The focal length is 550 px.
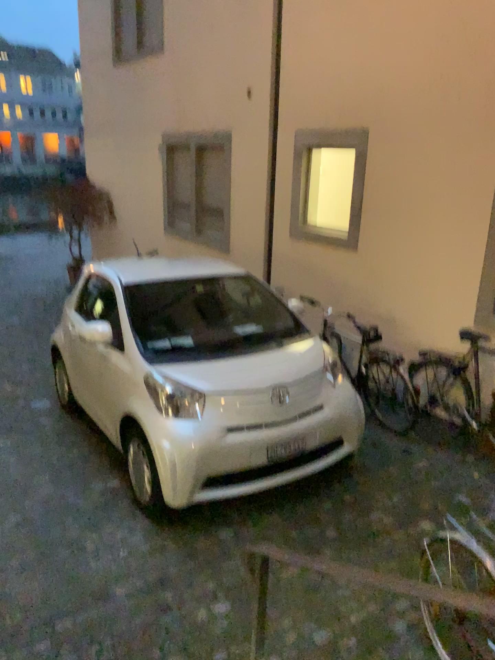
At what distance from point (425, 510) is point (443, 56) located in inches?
136

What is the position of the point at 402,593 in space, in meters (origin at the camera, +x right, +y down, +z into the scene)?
(0.71, 1.24, 2.51)

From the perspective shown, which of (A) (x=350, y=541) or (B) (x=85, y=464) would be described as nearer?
(A) (x=350, y=541)

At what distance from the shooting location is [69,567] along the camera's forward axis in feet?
9.97

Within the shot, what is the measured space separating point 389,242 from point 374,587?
3.10 meters

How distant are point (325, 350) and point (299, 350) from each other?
12.8 inches

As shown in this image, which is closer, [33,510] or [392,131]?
[33,510]

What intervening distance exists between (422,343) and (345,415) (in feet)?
4.39

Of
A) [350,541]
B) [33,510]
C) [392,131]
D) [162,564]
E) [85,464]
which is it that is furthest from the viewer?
[392,131]

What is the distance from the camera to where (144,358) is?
3688 mm

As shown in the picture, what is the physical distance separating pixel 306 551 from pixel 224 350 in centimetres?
143

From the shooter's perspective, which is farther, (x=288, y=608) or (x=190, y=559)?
(x=190, y=559)

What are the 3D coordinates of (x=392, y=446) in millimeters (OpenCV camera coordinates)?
(1198, 1016, 4500)

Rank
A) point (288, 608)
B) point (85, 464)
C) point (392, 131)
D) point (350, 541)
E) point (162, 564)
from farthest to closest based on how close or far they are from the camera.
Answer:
point (392, 131) → point (85, 464) → point (350, 541) → point (162, 564) → point (288, 608)

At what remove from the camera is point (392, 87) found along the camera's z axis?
4773 mm

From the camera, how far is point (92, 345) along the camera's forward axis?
149 inches

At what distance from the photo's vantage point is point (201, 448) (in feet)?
10.9

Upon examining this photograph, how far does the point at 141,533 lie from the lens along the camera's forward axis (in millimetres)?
3371

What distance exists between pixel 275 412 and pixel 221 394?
380mm

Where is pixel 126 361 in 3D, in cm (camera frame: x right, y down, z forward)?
(-79, 25, 359)

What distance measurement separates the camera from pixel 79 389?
14.5 feet

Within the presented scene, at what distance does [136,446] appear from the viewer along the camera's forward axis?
141 inches

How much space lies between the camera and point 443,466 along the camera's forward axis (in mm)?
4156
